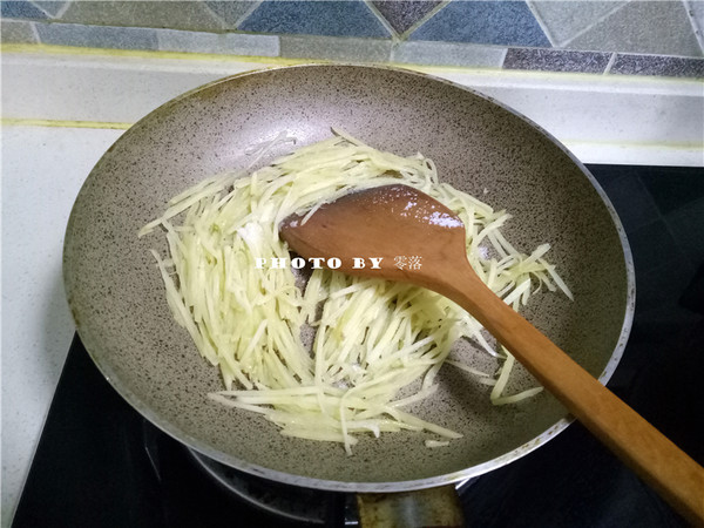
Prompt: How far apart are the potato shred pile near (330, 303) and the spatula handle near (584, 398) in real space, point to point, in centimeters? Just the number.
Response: 16.4

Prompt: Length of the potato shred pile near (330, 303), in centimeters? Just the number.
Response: 24.8

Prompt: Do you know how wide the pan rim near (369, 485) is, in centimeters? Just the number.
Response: 25.3

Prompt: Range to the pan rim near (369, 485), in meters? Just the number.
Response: 0.426

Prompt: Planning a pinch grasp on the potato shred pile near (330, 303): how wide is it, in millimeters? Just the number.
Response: 173

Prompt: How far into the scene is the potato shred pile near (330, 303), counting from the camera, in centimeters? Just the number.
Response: 54.2

